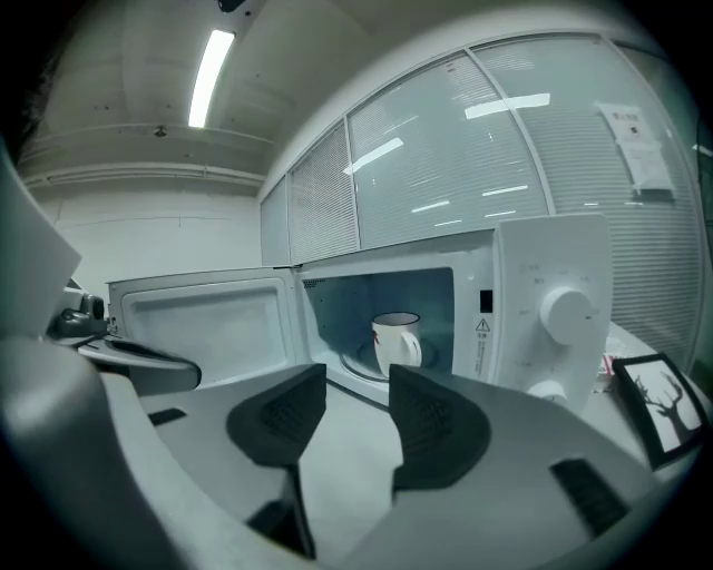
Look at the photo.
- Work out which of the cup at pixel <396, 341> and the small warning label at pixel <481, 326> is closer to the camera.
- That would be the small warning label.
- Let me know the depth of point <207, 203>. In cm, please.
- It's 208.1 cm away.
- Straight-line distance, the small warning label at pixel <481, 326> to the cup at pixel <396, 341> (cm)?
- Just about 11.5 cm.
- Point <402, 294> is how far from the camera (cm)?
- The camera is 46.9 cm from point <402, 294>.
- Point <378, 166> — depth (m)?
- Around 0.968 m.
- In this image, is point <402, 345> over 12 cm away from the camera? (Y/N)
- Y.
